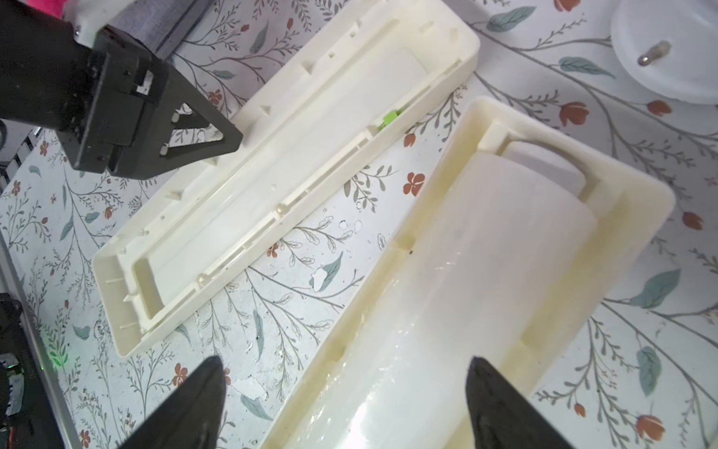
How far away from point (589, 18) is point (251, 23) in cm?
27.0

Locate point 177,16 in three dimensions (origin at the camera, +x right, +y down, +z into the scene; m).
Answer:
(-0.177, -0.189, 0.282)

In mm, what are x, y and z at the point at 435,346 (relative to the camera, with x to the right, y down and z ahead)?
(35, 52, 150)

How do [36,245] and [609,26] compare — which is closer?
[609,26]

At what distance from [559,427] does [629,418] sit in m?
0.034

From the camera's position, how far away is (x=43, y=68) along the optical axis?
0.466 feet

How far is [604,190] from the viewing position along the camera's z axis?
0.483 feet

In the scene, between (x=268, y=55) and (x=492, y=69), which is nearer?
(x=492, y=69)

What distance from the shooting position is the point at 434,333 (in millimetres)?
150

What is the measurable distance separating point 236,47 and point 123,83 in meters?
0.155

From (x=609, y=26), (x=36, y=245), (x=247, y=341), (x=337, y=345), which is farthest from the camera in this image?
(x=36, y=245)

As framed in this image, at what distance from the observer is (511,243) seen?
14.2 centimetres

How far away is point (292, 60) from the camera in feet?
0.765

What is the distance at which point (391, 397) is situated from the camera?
154mm

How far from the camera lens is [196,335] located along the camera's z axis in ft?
0.891

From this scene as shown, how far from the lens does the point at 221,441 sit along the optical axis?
0.256 meters

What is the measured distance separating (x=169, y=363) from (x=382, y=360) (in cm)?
22.3

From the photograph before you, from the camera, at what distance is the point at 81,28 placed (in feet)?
0.474

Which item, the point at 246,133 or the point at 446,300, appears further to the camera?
the point at 246,133

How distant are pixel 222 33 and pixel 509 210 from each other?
30.5 cm

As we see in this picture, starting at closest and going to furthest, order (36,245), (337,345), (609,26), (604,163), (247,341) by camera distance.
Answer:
(604,163) → (337,345) → (609,26) → (247,341) → (36,245)

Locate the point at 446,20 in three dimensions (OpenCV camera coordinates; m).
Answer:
(0.060, -0.132, 0.209)

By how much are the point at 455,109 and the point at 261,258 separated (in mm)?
185
